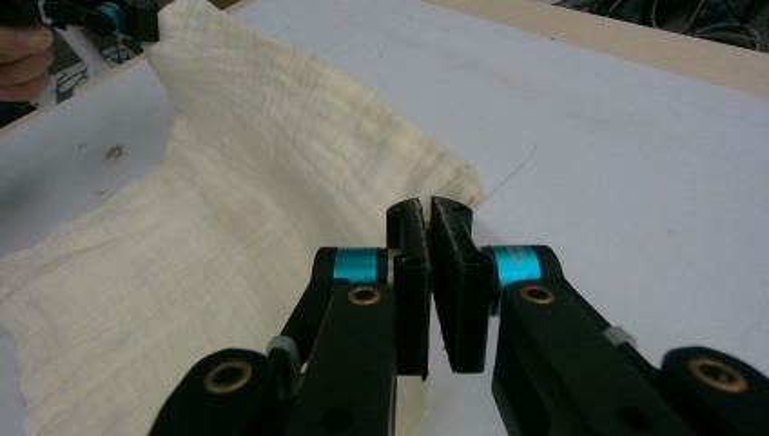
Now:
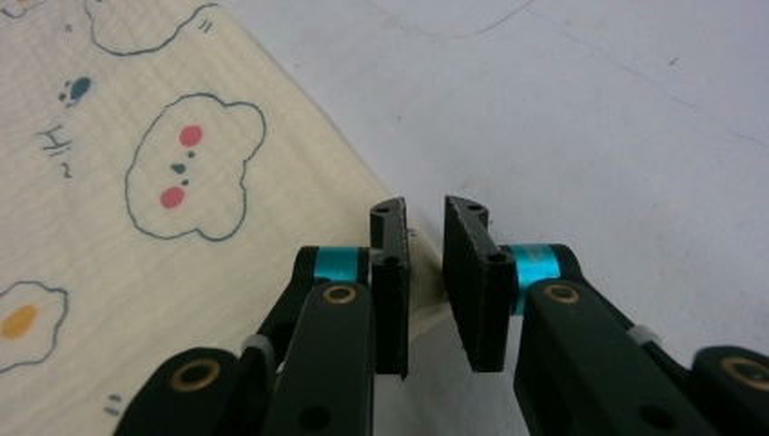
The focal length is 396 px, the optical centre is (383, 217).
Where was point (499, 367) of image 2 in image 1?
on the gripper
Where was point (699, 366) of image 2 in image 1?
on the gripper
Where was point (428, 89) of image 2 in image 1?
hidden
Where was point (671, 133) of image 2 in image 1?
hidden
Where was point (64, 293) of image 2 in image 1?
out of view
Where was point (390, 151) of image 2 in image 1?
hidden
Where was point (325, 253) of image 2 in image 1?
on the gripper
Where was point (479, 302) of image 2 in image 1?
on the gripper
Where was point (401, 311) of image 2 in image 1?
on the gripper
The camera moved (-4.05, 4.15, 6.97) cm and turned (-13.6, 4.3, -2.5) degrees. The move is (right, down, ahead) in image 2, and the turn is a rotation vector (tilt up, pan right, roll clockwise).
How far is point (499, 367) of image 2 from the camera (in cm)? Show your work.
In image 1: it moves with the camera, so can't triangulate
Depth ~ 7.7 cm
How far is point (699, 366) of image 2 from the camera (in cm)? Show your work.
In image 1: it moves with the camera, so can't triangulate
Depth ~ 5.4 cm
